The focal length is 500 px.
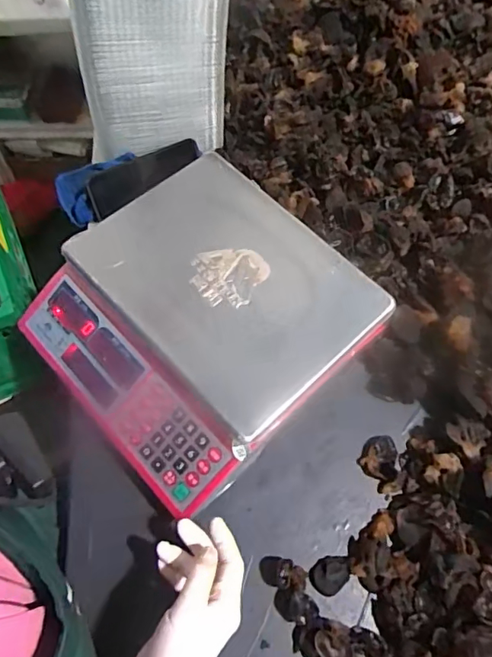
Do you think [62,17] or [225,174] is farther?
[62,17]

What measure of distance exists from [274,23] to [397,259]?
0.415 metres

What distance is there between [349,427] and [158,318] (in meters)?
0.255

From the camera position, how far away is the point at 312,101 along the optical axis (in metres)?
0.754

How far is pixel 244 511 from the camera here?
1.729ft

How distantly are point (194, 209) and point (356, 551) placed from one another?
401 mm

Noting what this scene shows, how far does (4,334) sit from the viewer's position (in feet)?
2.086

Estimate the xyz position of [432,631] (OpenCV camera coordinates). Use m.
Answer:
(0.171, 0.278, 0.456)

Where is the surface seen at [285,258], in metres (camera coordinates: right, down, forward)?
(0.043, -0.076, 0.540)

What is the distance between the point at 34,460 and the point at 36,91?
1.176m

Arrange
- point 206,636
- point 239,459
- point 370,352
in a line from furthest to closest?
point 370,352 → point 239,459 → point 206,636

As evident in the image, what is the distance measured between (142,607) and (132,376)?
8.76 inches

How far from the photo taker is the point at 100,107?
61.5 centimetres

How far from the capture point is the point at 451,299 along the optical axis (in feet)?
1.903

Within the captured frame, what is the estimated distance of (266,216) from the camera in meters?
0.562

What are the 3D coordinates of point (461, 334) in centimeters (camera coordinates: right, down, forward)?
(23.9, 0.6, 55.3)

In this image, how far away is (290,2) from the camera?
0.745 m

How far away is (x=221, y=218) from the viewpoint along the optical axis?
1.834 ft

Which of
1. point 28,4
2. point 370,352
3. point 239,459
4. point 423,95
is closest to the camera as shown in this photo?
point 239,459

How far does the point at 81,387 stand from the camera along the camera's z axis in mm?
544

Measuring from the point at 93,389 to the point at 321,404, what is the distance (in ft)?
0.866

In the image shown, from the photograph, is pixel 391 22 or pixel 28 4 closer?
pixel 391 22

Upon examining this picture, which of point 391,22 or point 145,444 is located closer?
point 145,444
